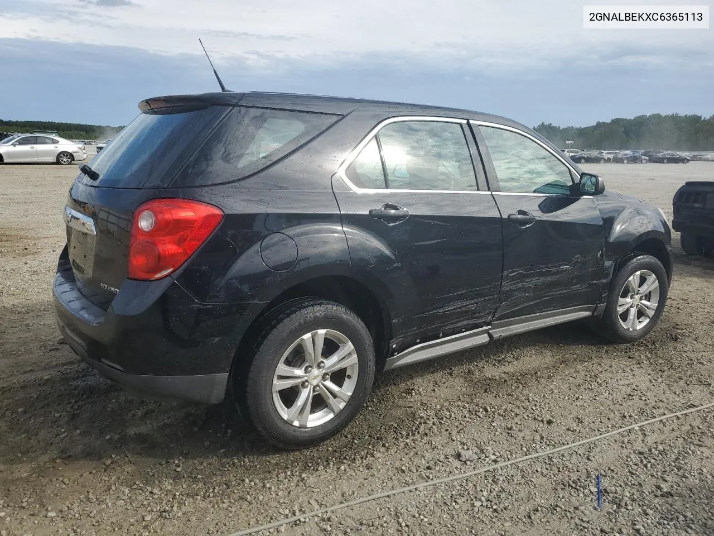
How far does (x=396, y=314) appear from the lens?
3318mm

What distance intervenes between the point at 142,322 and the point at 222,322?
35 cm

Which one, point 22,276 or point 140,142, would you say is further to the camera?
point 22,276

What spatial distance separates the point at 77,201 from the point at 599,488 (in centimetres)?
304

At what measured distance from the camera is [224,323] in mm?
2730

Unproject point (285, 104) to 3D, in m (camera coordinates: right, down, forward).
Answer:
(-0.38, -0.87, 3.10)

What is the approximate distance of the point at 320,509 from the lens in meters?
2.61

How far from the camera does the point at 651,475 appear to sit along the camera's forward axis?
288 cm

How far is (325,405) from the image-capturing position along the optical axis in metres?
3.20

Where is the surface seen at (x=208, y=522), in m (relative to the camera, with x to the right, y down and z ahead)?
(-0.63, 1.09, 2.50)

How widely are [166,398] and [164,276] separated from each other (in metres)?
0.60

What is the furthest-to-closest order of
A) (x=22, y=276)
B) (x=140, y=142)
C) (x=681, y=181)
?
(x=681, y=181)
(x=22, y=276)
(x=140, y=142)

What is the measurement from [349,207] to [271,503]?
1487 mm

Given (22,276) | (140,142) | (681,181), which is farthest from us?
(681,181)

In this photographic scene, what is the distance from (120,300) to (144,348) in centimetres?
25

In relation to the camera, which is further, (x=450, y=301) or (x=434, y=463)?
(x=450, y=301)

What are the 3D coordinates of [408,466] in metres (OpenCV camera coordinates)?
(0.26, 1.00, 2.95)

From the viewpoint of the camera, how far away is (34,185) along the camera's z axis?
16719 millimetres

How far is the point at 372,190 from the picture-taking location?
126 inches

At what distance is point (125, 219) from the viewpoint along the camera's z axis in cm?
271

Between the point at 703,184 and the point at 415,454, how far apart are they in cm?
691

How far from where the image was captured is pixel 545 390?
152 inches

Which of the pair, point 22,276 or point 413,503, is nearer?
point 413,503
